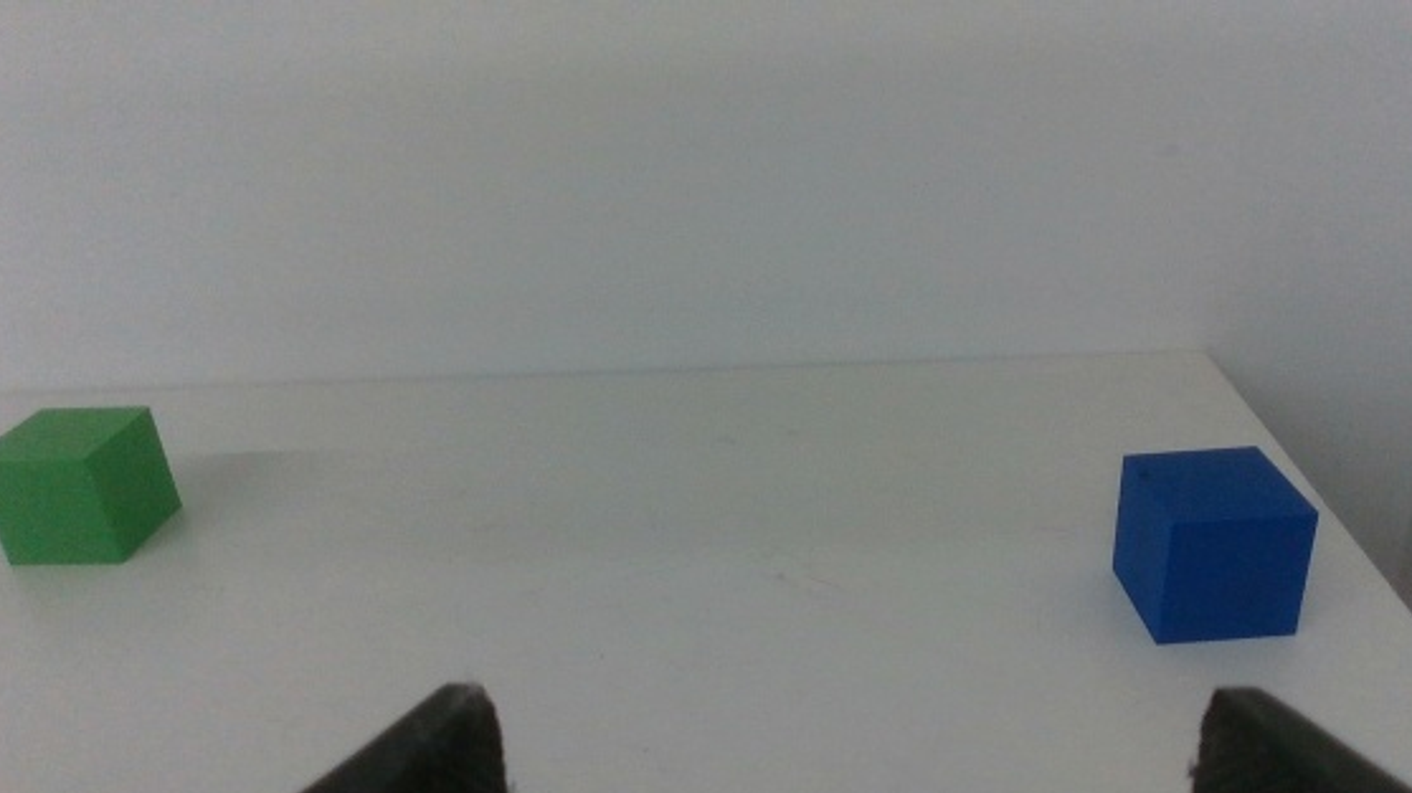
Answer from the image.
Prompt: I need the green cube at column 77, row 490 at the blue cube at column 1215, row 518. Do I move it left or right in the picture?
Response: right

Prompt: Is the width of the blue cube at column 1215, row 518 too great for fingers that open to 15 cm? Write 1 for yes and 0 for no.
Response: 0

